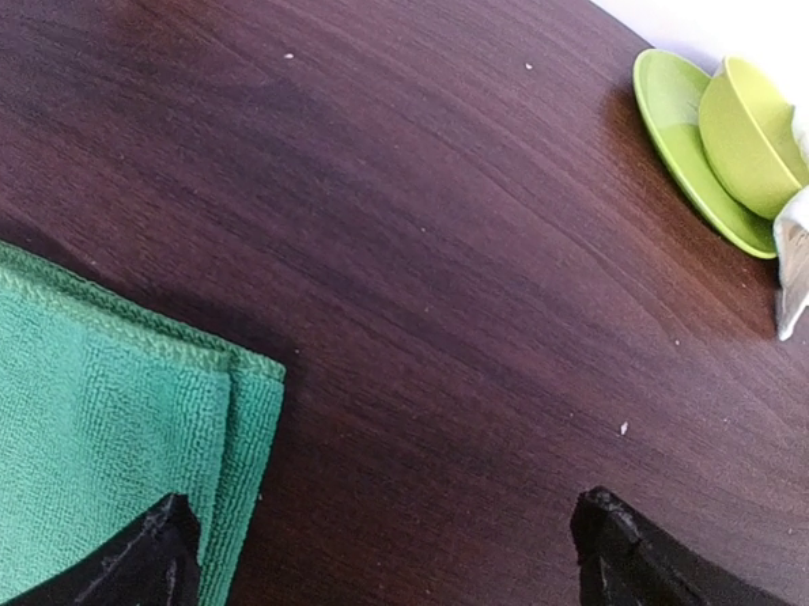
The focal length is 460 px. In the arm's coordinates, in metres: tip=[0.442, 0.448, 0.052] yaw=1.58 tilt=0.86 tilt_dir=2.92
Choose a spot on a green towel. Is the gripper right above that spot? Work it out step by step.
Green towel: at (89, 405)
Going straight down, the gripper lands at: (360, 512)
Gap right in the image ≈ -0.076 m
Gap up in the image ≈ 0.024 m
Image right, in the arm's axes = (cos(yaw), sin(yaw)) = (cos(1.58), sin(1.58)) = (-0.009, 1.000)
Image up, in the arm's axes = (-sin(yaw), cos(yaw)) = (-1.000, -0.009)
Move = gap right · image right + gap up · image up = -0.076 · (-0.009, 1.000) + 0.024 · (-1.000, -0.009) = (-0.023, -0.076) m
Target = tip + move = (0.442, 0.448) + (-0.023, -0.076) = (0.419, 0.372) m
Distance to move = √((-0.023)² + (-0.076)²) = 0.079 m
Lined up (within 0.02 m)? 0.079 ≥ 0.02, so no
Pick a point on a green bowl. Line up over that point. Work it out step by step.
Green bowl: at (744, 116)
Going straight down, the gripper lands at: (360, 512)
Gap right in the image ≈ 0.189 m
Gap up in the image ≈ 0.159 m
Image right, in the arm's axes = (cos(yaw), sin(yaw)) = (cos(1.58), sin(1.58)) = (-0.009, 1.000)
Image up, in the arm's axes = (-sin(yaw), cos(yaw)) = (-1.000, -0.009)
Move = gap right · image right + gap up · image up = 0.189 · (-0.009, 1.000) + 0.159 · (-1.000, -0.009) = (-0.161, 0.188) m
Target = tip + move = (0.442, 0.448) + (-0.161, 0.188) = (0.281, 0.636) m
Distance to move = √((-0.161)² + 0.188²) = 0.248 m
Lined up before moving (within 0.02 m)? 0.248 ≥ 0.02, so no
